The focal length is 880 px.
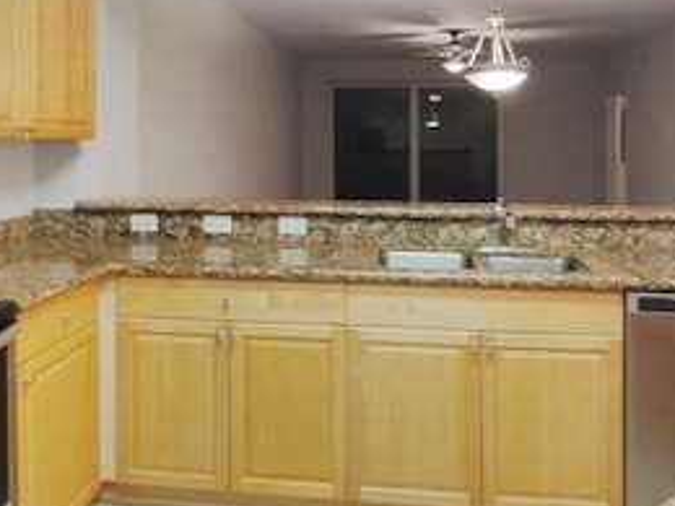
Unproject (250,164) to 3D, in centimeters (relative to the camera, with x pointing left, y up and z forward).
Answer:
(79, 78, 775)

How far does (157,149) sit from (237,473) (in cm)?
250

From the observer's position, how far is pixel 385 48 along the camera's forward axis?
9569 mm

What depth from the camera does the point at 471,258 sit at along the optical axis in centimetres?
355

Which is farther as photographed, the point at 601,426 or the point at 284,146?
the point at 284,146

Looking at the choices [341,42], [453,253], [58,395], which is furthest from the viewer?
[341,42]

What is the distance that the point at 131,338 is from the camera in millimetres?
2998

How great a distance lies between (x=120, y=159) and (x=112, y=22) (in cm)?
61

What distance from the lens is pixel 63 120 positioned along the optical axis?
10.1 feet

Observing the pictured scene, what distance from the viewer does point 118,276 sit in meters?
2.97

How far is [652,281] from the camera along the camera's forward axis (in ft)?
9.74

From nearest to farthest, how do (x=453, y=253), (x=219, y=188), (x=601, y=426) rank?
(x=601, y=426), (x=453, y=253), (x=219, y=188)

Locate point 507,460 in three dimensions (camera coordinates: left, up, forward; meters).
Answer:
(-0.52, -0.67, 3.05)

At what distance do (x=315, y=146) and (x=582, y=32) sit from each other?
10.9 ft

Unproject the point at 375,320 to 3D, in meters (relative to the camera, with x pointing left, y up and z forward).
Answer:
(-0.11, -0.22, 3.00)

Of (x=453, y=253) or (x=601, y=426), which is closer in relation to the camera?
(x=601, y=426)

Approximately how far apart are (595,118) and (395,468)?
847cm

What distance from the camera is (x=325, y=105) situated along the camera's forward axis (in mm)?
10640

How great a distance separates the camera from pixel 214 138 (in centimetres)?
639

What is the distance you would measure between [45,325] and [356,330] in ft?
3.47

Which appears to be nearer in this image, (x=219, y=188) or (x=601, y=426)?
(x=601, y=426)

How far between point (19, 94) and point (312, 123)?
804cm

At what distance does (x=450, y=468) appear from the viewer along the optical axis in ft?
10.0
